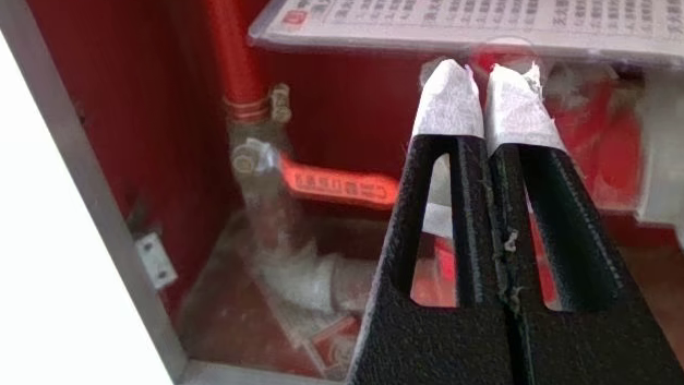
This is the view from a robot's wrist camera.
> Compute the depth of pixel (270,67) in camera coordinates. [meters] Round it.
~0.41 meters
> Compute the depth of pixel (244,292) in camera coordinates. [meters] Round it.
~0.51 meters
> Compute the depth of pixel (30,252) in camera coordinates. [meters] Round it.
~0.39 meters
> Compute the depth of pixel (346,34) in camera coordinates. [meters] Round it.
~0.25 meters
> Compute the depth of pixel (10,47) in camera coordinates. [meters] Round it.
~0.29 meters
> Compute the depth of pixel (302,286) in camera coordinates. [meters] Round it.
~0.49 meters
